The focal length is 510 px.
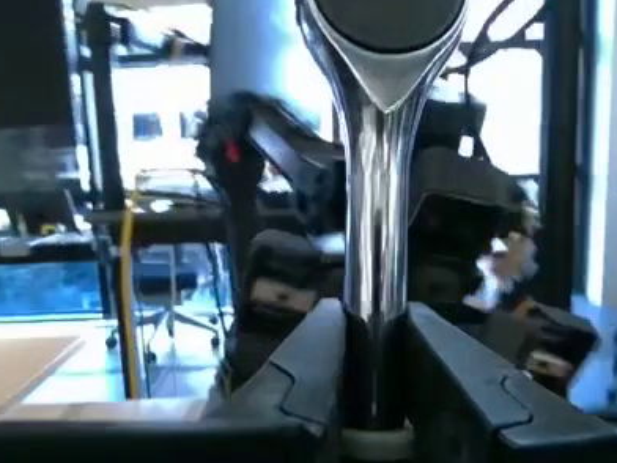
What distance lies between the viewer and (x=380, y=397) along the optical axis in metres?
0.092

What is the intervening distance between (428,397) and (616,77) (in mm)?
3382

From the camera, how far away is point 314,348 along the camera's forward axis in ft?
0.262

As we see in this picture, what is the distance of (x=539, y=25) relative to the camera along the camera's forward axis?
0.554 m

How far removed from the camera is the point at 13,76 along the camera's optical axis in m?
3.097

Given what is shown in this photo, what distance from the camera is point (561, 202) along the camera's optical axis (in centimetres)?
56.6

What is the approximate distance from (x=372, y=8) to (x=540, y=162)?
0.541m

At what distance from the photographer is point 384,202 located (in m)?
0.095

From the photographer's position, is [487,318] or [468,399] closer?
[468,399]

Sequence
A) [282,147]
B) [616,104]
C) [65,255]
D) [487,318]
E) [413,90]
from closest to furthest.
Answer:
1. [413,90]
2. [487,318]
3. [282,147]
4. [65,255]
5. [616,104]

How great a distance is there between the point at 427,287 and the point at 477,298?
0.100 feet

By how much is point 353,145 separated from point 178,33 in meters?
1.124

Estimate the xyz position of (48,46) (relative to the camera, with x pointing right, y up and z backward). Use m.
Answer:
(-1.574, 1.118, -3.077)

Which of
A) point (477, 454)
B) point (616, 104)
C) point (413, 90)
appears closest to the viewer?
point (477, 454)

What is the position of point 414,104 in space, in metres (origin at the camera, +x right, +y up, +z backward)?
(0.020, 0.024, -0.097)

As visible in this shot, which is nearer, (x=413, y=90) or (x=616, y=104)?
(x=413, y=90)

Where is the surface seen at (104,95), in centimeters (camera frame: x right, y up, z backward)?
(-39.0, 26.1, -97.7)

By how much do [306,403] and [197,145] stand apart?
0.558 m

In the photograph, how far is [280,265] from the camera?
0.244m

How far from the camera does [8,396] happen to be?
0.846 meters

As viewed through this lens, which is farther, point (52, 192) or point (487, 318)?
point (52, 192)

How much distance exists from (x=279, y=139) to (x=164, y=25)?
766 mm

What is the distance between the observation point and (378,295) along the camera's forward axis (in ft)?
0.310
